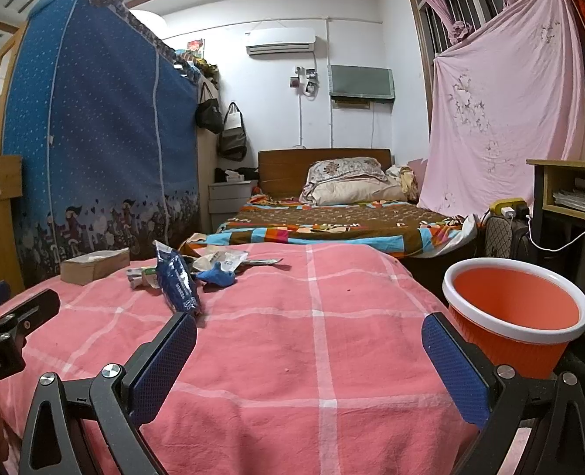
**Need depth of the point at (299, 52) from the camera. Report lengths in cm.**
254.1 cm.

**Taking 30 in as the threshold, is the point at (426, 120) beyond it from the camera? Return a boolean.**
True

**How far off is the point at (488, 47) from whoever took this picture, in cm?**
It's 92.2 cm away.

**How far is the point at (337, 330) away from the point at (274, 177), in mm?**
My estimate is 2663 mm.

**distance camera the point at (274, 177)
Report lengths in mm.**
I'd say 2765 mm.

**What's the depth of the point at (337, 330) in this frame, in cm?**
That's 20.6 cm.

